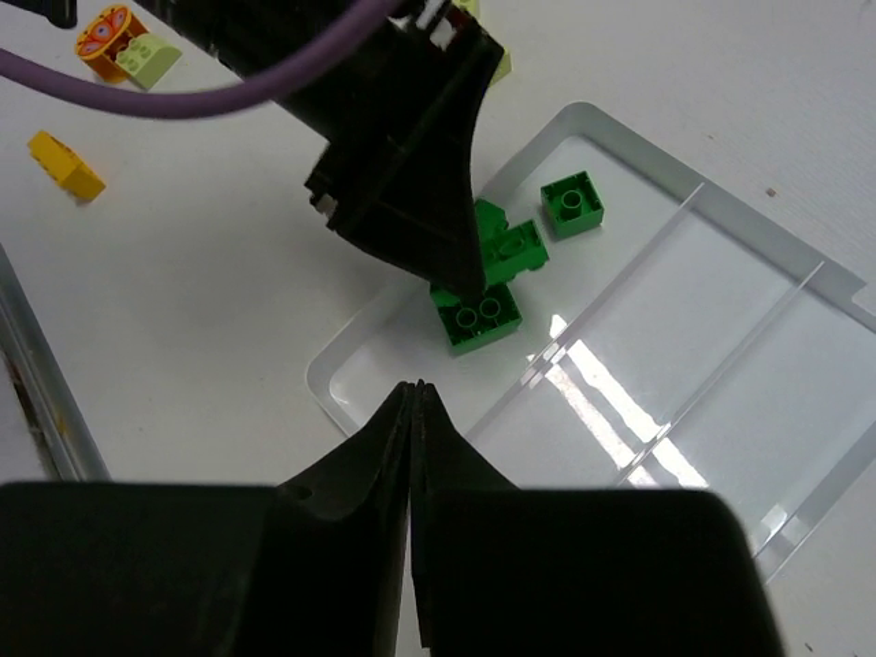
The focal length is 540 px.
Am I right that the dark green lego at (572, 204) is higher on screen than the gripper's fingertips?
yes
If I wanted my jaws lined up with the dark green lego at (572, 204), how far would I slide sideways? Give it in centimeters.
right 9.6 centimeters
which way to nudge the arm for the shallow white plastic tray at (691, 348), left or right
right
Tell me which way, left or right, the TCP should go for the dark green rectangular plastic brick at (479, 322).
right
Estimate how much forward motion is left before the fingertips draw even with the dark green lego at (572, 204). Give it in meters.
0.217 meters
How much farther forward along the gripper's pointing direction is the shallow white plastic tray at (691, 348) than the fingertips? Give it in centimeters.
12.3 centimeters
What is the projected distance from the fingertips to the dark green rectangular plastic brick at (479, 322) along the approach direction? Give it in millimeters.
142 millimeters
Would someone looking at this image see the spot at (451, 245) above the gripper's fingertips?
yes
